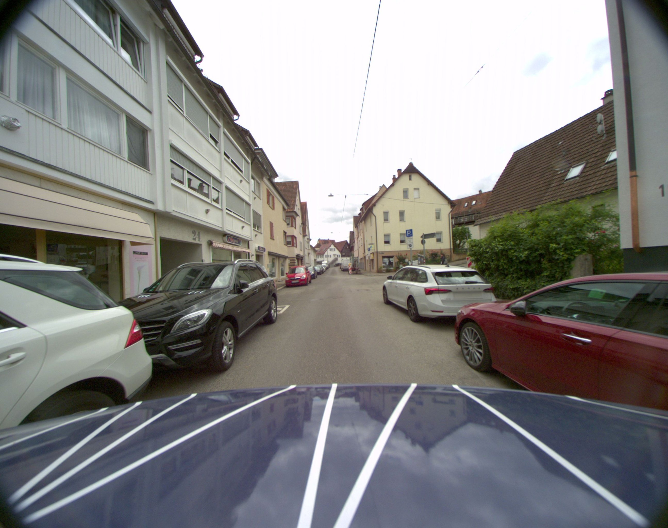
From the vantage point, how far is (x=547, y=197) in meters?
15.2

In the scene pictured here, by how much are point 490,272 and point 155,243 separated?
1178 cm

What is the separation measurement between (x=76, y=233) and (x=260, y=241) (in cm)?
1413

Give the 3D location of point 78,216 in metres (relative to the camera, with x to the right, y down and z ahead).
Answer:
(-5.06, -0.98, 4.62)

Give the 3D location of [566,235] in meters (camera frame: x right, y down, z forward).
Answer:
(5.66, -0.77, 5.75)

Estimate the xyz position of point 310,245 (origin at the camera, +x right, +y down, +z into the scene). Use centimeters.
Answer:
(-569, -480, 5424)

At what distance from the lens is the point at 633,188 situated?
411 centimetres

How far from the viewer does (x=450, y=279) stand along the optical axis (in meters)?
5.35

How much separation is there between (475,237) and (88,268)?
46242 mm

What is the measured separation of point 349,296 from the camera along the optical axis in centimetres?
1196

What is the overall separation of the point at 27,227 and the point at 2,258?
602 centimetres

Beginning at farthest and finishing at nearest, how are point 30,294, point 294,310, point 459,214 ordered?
point 459,214, point 294,310, point 30,294

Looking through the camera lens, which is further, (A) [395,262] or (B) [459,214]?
(B) [459,214]

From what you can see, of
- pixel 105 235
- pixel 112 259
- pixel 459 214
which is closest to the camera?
pixel 105 235

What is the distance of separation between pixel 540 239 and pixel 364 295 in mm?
7419

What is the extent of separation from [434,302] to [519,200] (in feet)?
58.2

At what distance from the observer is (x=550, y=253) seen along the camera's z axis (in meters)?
5.92

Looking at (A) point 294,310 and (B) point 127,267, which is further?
(A) point 294,310

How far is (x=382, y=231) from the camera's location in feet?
102

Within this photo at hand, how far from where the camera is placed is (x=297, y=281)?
1723 centimetres

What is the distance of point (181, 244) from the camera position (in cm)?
902

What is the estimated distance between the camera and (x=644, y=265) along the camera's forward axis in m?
4.13

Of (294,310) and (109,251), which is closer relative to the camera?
(109,251)
